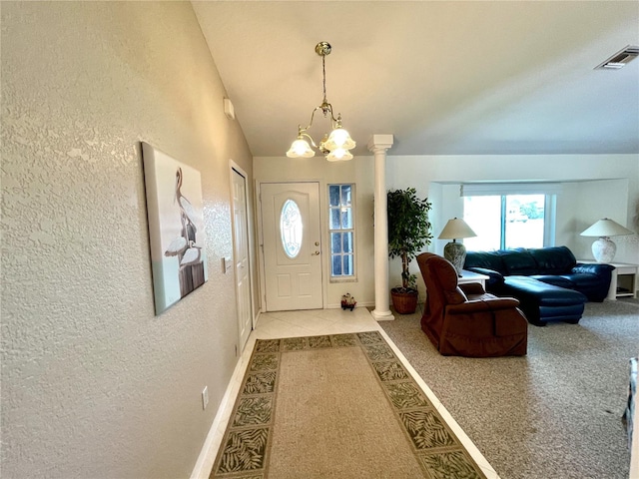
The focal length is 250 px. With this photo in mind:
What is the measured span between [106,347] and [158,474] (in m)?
0.70

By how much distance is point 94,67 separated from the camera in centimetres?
81

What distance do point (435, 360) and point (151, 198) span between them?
2659 mm

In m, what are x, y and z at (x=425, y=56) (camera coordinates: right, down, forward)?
(0.90, -1.55, 2.13)

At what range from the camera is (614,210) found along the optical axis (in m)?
4.34

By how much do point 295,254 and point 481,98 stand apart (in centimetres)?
302

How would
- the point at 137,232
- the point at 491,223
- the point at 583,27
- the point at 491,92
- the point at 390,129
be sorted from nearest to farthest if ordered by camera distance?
the point at 137,232 < the point at 583,27 < the point at 491,92 < the point at 390,129 < the point at 491,223

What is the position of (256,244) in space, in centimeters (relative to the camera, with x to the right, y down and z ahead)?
(-95, 8, 379)

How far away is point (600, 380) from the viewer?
6.81 feet

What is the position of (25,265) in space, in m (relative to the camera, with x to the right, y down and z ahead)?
(-0.66, 0.06, 0.57)

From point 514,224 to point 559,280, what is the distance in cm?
148

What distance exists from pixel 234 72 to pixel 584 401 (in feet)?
12.5

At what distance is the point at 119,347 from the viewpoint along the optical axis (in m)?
0.86

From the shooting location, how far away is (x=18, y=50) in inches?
22.8

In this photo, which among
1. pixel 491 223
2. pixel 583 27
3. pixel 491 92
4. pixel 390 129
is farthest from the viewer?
pixel 491 223

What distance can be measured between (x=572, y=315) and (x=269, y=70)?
173 inches

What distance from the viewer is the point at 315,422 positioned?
173 centimetres

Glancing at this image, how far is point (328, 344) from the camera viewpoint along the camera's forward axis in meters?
2.81

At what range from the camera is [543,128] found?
335 cm

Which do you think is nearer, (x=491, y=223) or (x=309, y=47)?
(x=309, y=47)

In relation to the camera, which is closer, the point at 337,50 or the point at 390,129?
the point at 337,50

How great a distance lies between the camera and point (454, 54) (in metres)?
2.12
